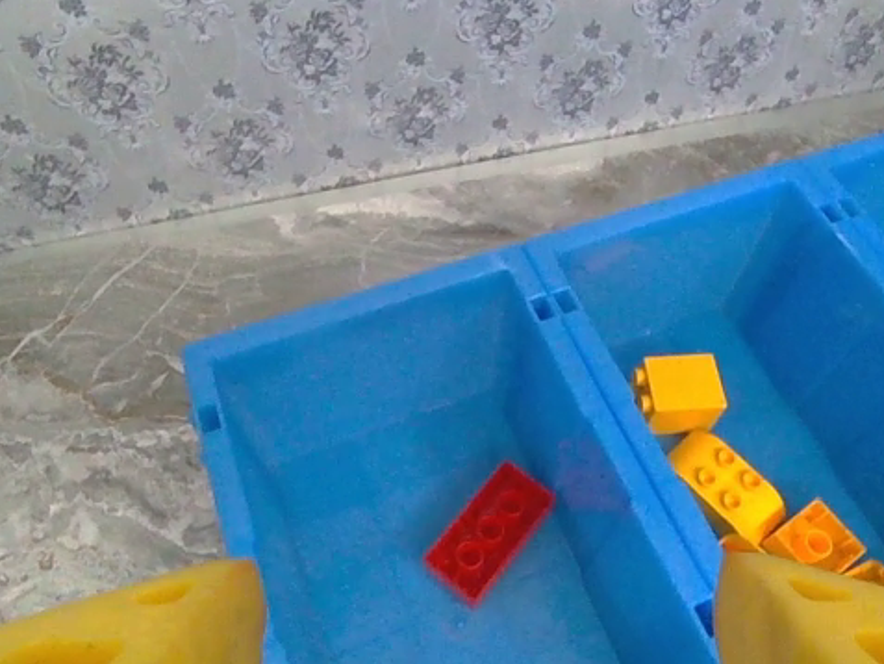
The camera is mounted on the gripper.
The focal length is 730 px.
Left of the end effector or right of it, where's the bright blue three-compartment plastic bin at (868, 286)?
The side of the gripper that the bright blue three-compartment plastic bin is on is the right.
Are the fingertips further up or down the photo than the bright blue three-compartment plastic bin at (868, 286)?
In the photo, the fingertips appear further down.
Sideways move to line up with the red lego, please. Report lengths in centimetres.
With respect to the gripper tips, the lateral displacement of the red lego is 0.7 centimeters right.
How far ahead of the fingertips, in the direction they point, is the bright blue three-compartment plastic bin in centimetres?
Ignoring sideways offset, the bright blue three-compartment plastic bin is ahead of the fingertips along the gripper's axis by 24.0 centimeters.
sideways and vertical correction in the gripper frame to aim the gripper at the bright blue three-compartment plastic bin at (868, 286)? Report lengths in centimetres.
The alignment correction needed for the bright blue three-compartment plastic bin at (868, 286) in the tool frame is 17.6 centimeters right and 5.6 centimeters down.
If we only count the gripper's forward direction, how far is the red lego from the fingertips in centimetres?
The forward distance from the fingertips along the gripper's axis to the red lego is 20.7 centimeters.
